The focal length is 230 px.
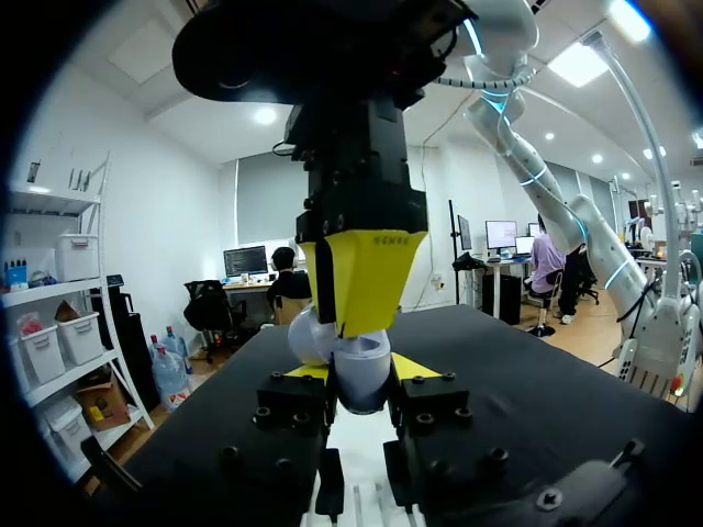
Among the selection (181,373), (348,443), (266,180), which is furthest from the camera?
(266,180)

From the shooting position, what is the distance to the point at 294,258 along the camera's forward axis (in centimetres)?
178.5

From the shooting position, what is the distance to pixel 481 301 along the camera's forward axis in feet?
8.397

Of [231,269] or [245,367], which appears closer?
[245,367]

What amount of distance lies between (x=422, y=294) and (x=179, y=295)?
298.4cm

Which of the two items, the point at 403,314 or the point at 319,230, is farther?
the point at 403,314

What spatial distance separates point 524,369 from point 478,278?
2614 millimetres

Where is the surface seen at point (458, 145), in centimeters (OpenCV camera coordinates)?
(140.6, -178.9, 282.6)

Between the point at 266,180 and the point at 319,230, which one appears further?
the point at 266,180

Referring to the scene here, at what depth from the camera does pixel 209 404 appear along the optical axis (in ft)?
0.855

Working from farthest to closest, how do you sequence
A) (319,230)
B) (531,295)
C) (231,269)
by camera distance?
(231,269)
(531,295)
(319,230)

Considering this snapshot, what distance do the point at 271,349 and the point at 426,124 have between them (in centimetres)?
290.9

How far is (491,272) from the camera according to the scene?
238.0 centimetres

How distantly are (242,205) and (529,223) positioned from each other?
14.348 feet

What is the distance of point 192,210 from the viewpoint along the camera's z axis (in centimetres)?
218.7

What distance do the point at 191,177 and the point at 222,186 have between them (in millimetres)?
690

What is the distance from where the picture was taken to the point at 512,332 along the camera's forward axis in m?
0.431

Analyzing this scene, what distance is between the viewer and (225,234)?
2822 mm

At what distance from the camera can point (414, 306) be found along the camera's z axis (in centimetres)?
303.4

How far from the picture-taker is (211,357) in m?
1.915

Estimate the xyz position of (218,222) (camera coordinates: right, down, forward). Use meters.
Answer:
(-2.027, -0.644, 2.759)

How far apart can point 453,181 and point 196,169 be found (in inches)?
134.96

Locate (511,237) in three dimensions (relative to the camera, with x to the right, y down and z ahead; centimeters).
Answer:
(197.0, -40.1, 258.5)
